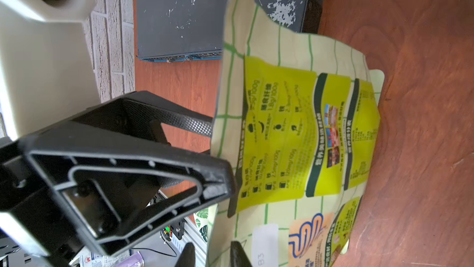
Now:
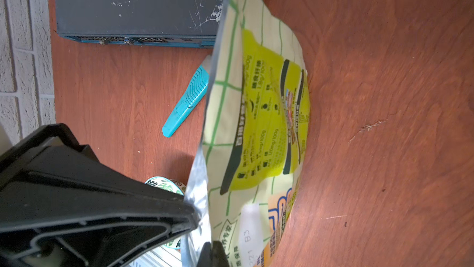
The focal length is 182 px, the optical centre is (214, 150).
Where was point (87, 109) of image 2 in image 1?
hidden
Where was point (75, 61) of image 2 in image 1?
[150, 78]
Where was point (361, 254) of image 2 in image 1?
out of view
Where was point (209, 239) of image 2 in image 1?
moved
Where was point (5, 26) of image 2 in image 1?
[106, 56]
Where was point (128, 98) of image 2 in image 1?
[188, 109]
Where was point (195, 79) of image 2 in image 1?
hidden
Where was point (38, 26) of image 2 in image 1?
[126, 52]
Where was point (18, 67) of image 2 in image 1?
[113, 86]
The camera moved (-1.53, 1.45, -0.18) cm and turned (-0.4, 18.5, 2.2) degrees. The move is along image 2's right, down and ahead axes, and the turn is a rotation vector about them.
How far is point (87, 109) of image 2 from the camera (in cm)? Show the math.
In image 1: hidden, so can't triangulate
Depth by eye ≈ 47.2 cm
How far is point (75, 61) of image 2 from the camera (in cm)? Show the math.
In image 1: (150, 78)
Lens distortion: small, but non-square pixels can throw off triangulation
Depth by eye ≈ 46.3 cm
